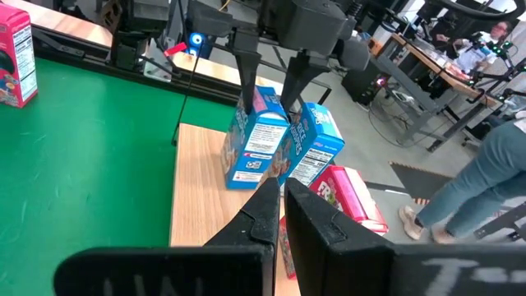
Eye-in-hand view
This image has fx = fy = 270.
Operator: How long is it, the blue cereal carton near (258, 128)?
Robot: Somewhere around 0.137 m.
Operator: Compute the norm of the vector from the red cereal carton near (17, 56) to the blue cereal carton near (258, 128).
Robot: Approximately 0.308 m.
